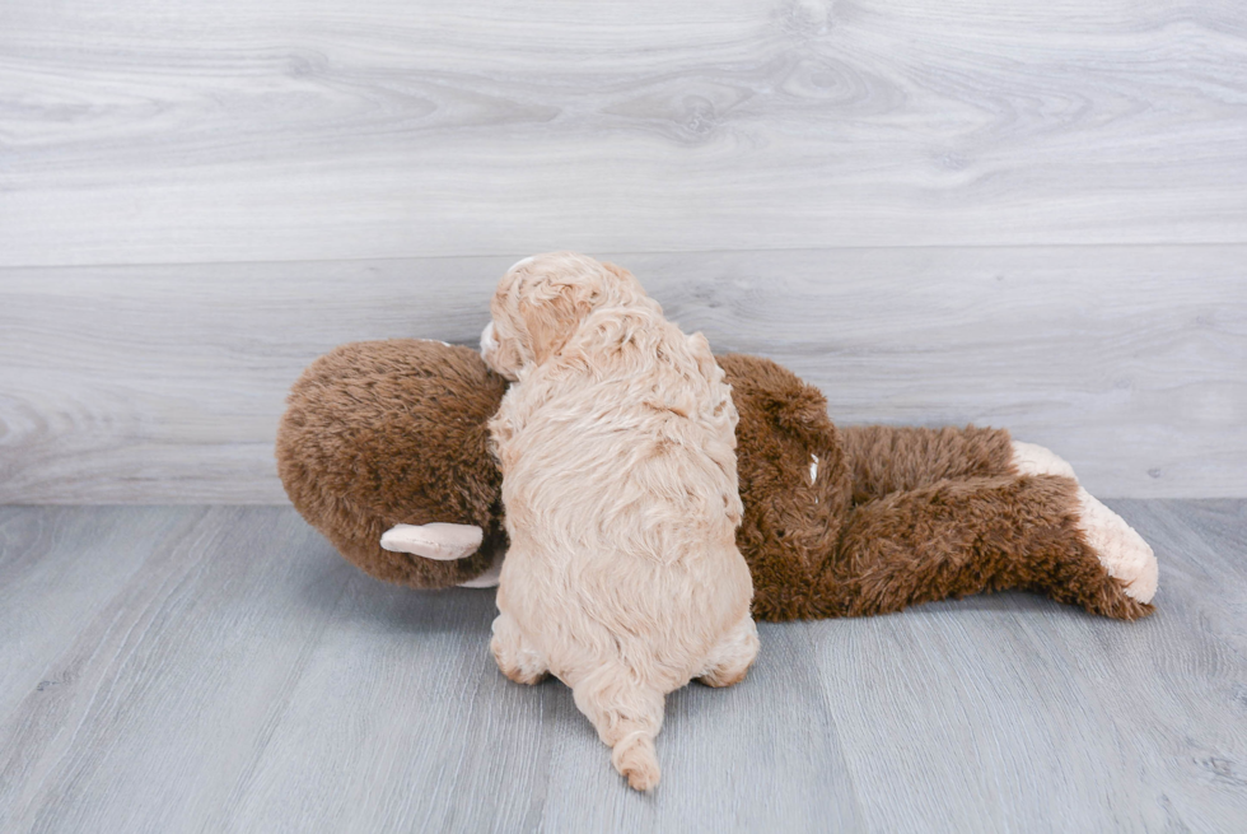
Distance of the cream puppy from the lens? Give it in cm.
around 58.7 cm

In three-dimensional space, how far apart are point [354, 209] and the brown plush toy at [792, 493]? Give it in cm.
around 34.0 cm

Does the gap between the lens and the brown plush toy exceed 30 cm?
yes

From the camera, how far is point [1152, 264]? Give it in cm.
around 75.9 cm

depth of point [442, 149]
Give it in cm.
around 73.2 cm

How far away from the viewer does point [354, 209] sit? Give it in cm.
around 74.7 cm

